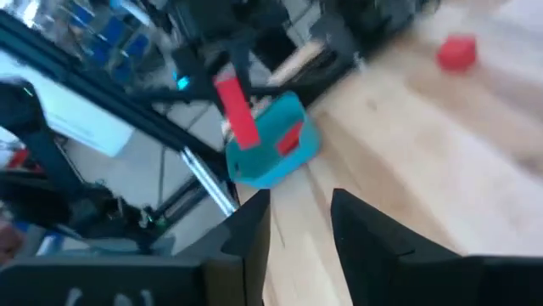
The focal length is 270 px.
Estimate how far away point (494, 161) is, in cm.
26.9
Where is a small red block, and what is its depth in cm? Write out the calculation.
Pixel: (456, 53)
Edge pixels: (456, 35), (456, 70)
Size in pixels = 70 - 35 = 35 px
Real size ≈ 4.3 cm
Depth = focal length × real size / size in pixels = 270 × 4.3 / 35 = 33.2 cm
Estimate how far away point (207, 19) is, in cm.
29.1
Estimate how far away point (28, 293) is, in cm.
3.6
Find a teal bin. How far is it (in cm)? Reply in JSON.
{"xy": [259, 166], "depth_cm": 51.2}
